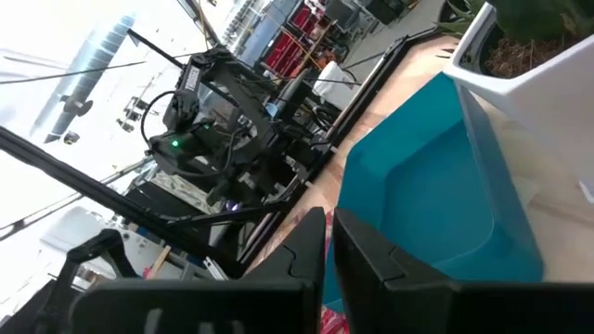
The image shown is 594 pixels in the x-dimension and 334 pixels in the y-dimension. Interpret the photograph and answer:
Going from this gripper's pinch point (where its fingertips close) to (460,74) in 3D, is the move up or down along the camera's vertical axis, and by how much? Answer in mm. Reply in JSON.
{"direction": "up", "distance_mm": 73}

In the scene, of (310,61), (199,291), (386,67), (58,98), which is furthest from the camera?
(310,61)

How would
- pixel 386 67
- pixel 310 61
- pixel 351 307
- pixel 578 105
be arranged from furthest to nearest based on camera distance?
pixel 310 61 > pixel 386 67 > pixel 578 105 > pixel 351 307

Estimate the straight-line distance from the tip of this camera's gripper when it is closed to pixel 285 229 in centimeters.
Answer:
64.4

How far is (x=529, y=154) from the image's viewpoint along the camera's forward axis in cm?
27.5

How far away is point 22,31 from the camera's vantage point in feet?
8.477

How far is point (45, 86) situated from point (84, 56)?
48.2 cm

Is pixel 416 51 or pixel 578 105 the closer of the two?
pixel 578 105

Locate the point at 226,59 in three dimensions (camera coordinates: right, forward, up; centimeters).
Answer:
(-19.2, 77.7, 28.2)

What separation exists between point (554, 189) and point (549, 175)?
0.015m

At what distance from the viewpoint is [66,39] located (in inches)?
113.73

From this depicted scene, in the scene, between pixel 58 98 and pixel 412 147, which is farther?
pixel 58 98

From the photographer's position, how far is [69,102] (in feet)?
10.310

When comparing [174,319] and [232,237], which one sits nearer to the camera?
[174,319]

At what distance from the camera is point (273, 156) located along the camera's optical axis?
734mm

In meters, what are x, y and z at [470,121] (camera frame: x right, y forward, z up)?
(0.150, 0.265, 0.042)

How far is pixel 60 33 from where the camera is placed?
9.303 feet

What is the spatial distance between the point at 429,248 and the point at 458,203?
2.14 inches

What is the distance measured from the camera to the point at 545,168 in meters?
0.254

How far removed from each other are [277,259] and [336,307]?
0.252 metres

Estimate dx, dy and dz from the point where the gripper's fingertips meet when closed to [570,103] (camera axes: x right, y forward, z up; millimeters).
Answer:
(103, 17, 46)

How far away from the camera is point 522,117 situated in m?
0.141

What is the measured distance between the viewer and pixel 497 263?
0.666ft

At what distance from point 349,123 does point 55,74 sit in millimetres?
3460

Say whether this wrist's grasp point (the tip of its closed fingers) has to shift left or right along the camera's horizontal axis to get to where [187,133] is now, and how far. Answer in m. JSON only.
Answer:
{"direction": "left", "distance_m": 0.236}

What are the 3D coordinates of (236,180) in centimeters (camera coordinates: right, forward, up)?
(-13.6, 63.1, -2.4)

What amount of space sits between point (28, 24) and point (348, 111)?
3286 mm
